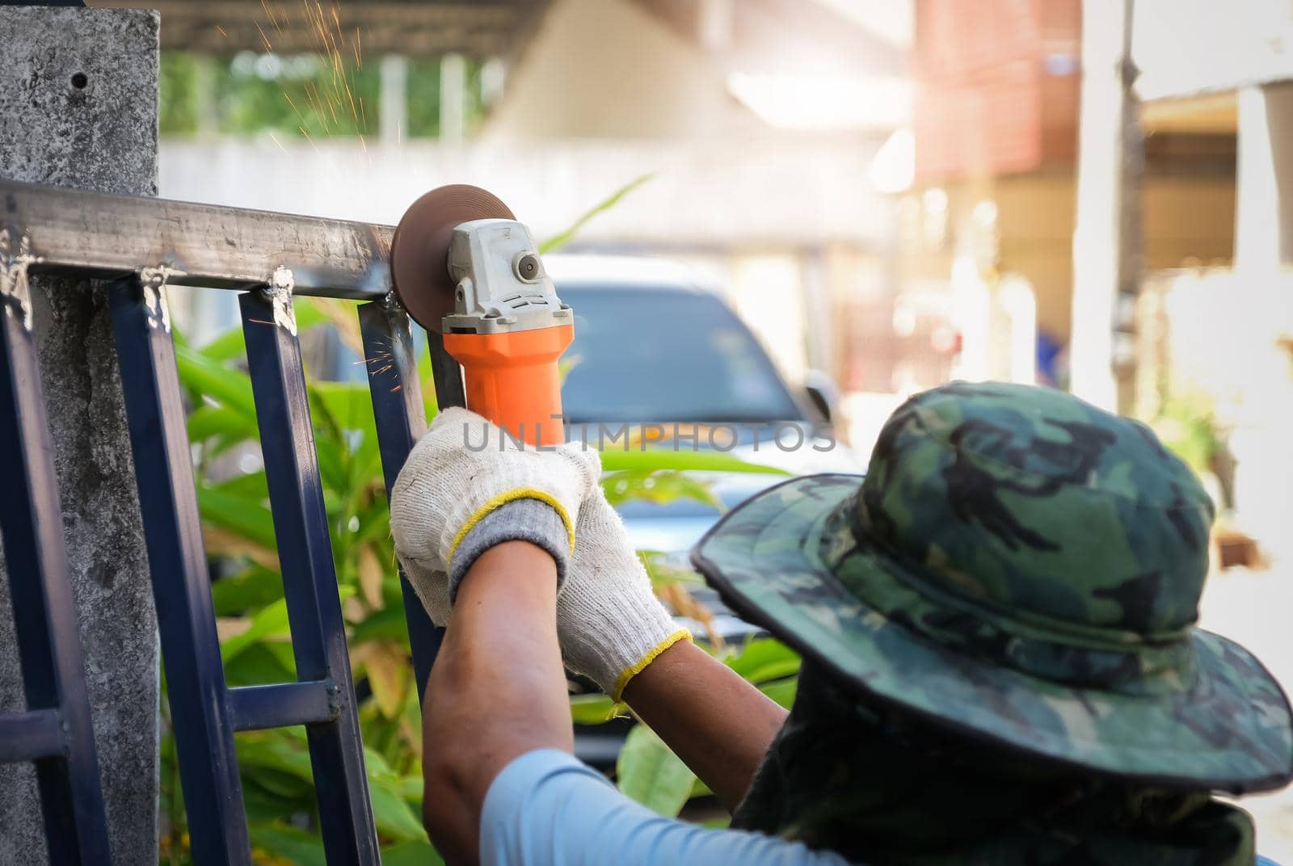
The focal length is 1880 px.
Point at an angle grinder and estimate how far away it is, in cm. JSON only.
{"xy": [486, 305], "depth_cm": 118.0}
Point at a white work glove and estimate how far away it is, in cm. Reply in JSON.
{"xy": [482, 502], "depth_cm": 109.0}
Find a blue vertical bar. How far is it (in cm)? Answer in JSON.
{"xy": [398, 441], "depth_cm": 127.9}
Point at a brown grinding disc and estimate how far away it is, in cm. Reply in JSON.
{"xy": [433, 249], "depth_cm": 121.6}
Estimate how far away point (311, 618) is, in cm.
117.7
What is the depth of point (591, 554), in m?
1.24
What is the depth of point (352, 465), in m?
1.60
